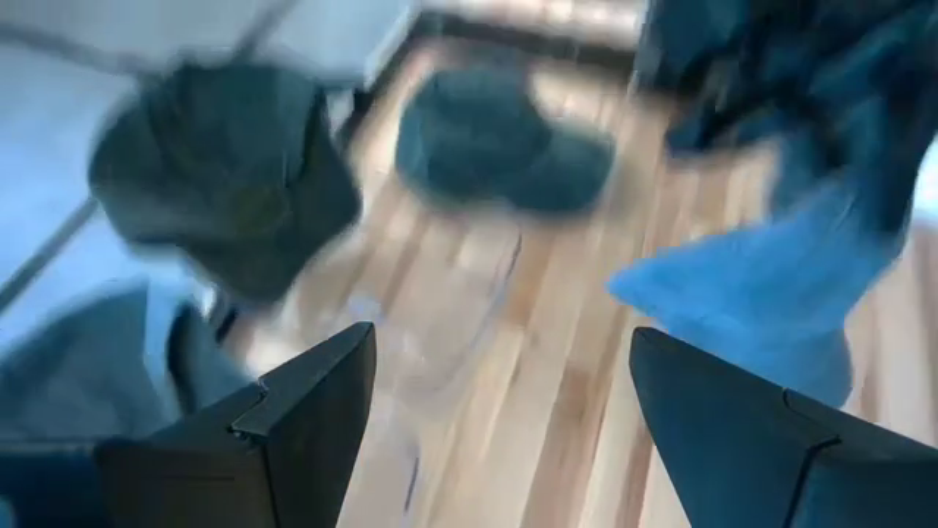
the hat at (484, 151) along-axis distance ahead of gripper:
0.401 meters
